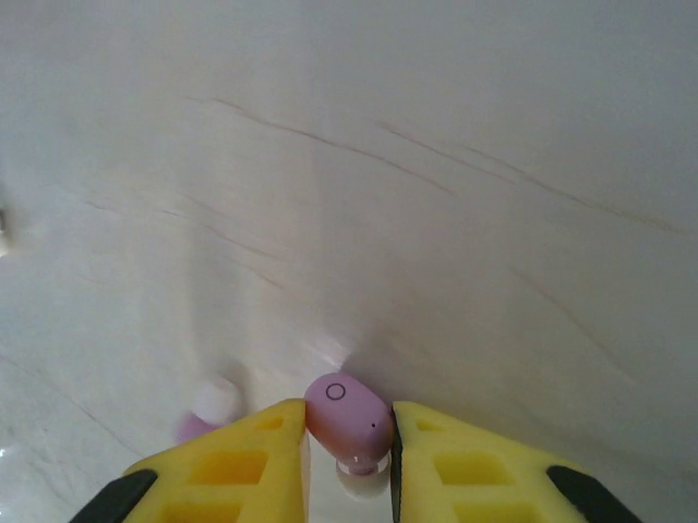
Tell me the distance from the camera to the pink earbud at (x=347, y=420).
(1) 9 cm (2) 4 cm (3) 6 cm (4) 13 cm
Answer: 1
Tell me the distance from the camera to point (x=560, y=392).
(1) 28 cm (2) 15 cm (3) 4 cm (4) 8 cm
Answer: 4
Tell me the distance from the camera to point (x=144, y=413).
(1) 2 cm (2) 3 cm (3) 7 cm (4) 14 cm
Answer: 4
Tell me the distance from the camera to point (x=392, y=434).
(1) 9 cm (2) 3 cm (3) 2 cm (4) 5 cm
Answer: 1
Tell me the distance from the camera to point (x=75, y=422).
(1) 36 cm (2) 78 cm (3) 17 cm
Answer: 3
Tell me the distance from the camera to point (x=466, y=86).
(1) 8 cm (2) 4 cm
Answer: 1
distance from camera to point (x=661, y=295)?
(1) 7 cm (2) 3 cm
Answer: 1
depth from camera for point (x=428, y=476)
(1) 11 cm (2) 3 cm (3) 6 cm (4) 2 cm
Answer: 3
